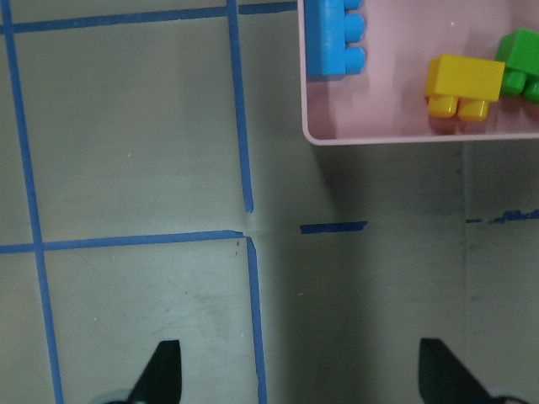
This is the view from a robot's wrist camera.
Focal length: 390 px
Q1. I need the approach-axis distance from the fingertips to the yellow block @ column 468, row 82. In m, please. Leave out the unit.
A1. 0.244

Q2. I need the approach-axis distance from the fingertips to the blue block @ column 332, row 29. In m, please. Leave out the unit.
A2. 0.247

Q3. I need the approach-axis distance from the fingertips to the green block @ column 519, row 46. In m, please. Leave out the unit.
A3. 0.244

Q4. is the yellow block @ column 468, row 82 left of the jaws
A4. no

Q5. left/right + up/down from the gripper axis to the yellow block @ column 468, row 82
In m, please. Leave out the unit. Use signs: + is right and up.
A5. 0.179, 0.151

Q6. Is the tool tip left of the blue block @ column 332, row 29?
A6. yes

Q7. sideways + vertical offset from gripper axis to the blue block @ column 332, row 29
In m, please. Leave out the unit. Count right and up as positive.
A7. 0.045, 0.202

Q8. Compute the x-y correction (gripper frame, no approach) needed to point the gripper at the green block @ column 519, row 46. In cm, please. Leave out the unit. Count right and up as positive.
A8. 22.8, 18.5

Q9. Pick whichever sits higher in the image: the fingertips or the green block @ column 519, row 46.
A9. the green block @ column 519, row 46

